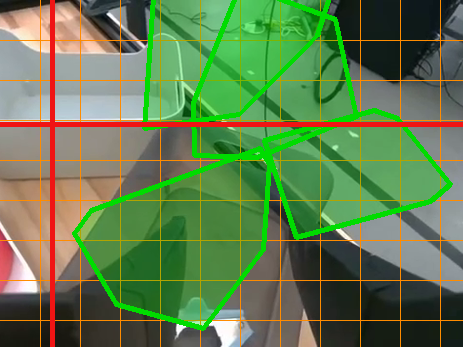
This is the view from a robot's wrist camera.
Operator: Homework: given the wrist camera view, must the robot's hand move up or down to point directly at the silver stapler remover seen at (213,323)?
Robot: Down
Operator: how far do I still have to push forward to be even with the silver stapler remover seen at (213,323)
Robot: 8.1 cm
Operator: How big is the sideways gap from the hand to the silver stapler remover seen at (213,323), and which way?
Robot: Left by 0.9 cm
